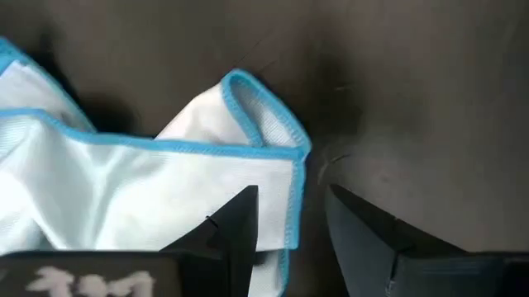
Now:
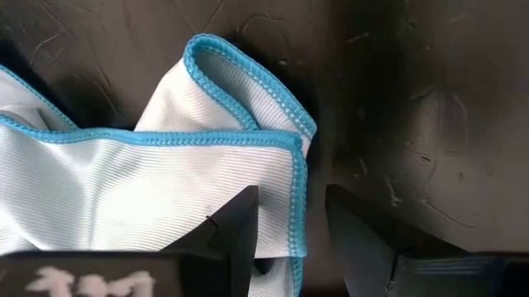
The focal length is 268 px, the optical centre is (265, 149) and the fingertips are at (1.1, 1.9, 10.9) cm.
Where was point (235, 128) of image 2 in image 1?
[246, 144]
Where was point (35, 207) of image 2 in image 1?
[52, 198]
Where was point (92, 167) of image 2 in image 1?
[110, 167]
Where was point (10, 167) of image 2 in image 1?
[36, 159]
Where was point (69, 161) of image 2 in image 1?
[89, 159]
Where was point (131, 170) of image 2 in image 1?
[147, 172]
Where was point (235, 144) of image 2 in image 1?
[245, 156]
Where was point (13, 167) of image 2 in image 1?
[39, 160]
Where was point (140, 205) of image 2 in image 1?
[150, 206]
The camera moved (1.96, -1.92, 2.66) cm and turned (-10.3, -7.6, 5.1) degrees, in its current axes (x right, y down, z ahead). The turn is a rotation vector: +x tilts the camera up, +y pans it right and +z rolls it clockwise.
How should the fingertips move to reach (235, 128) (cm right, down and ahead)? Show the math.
Same point in image 1: (246, 144)
Lens distortion: small
Without the rotation = (246, 144) rotated by (10.3, 7.6, -5.1) degrees = (279, 95)
Shift in x = 279 − 235 = 44 px
Pixels from centre = 279 − 265 = 14 px
Depth = (focal length × move right − pixels from centre × move ahead) / shift = (268 × 1.96 − 14 × 2.66) / 44 = (525.28 − 37.24) / 44 = 488.04 / 44 = 11.1 cm
Right of the camera = (x − centre x) × depth / focal length = (235 − 265) × 11.1 / 268 = -1.2 cm
Down from the camera = (y − centre y) × depth / focal length = (128 − 149) × 11.1 / 268 = -0.9 cm
Offset = (right, down, depth) − fingertips = (-1.2, -0.9, 11.1) − (1.1, 1.9, 10.9) = (-2.3, -2.8, 0.2) cm
Between the fingers? no
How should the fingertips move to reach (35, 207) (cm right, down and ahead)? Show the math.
Same point in image 1: (52, 198)
Lens distortion: small
Without the rotation = (52, 198) rotated by (10.3, 7.6, -5.1) degrees = (111, 162)
Shift in x = 111 − 35 = 76 px
Pixels from centre = 111 − 265 = -154 px
Depth = (focal length × move right − pixels from centre × move ahead) / shift = (268 × 1.96 − (-154) × 2.66) / 76 = (525.28 − (-409.64)) / 76 = 934.92 / 76 = 12.3 cm
Right of the camera = (x − centre x) × depth / focal length = (35 − 265) × 12.3 / 268 = -10.6 cm
Down from the camera = (y − centre y) × depth / focal length = (207 − 149) × 12.3 / 268 = 2.7 cm
Offset = (right, down, depth) − fingertips = (-10.6, 2.7, 12.3) − (1.1, 1.9, 10.9) = (-11.7, 0.8, 1.4) cm
Between the fingers? no
